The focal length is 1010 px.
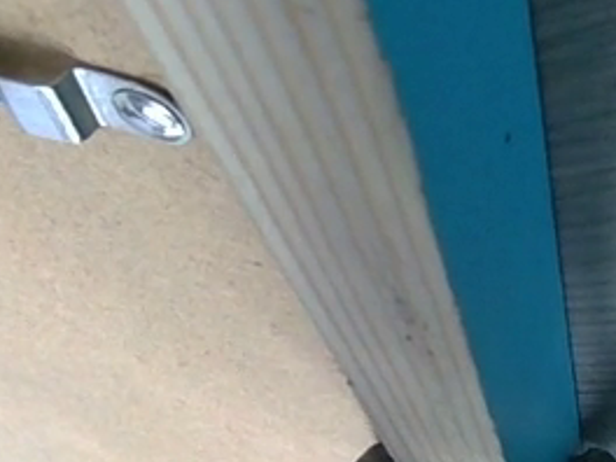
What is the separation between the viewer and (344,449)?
174mm

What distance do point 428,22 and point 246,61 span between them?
0.012 metres

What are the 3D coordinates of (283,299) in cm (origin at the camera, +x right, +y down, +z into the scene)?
(-0.2, 0.8, 12.4)

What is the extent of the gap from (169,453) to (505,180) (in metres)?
0.160

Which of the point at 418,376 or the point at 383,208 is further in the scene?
the point at 418,376

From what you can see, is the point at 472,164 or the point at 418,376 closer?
the point at 472,164

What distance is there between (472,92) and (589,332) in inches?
1.91

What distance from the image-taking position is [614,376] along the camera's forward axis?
114mm

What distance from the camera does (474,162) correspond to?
72mm

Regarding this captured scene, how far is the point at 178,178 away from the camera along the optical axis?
4.20 inches

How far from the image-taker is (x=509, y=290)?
8.6cm

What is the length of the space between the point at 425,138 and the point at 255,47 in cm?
1.2

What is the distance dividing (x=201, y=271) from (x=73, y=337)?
54mm

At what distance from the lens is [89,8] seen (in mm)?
87

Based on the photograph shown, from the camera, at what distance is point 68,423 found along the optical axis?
23.4cm

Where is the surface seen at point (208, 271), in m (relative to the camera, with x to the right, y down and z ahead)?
(-0.011, 0.005, 0.125)

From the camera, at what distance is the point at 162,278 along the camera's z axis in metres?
0.133

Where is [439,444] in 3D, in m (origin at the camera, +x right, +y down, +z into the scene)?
(0.014, 0.023, 0.109)

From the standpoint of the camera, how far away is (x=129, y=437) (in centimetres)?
22.0

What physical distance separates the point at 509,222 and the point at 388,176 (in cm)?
1.6
